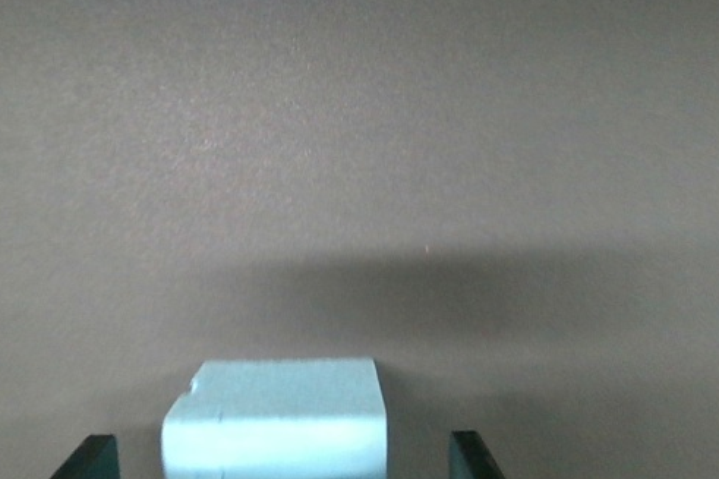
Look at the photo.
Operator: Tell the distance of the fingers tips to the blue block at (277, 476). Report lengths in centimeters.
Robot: 3
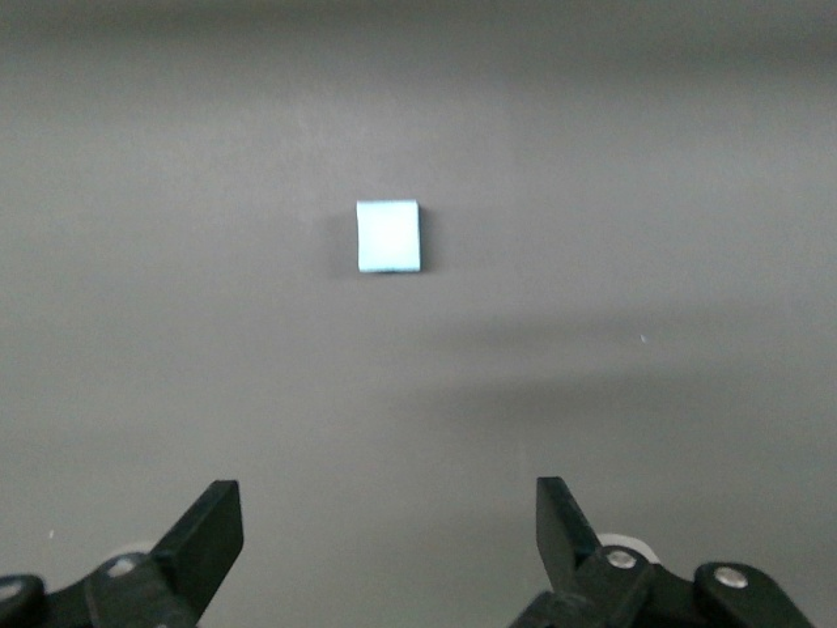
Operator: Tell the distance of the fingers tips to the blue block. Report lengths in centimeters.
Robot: 35
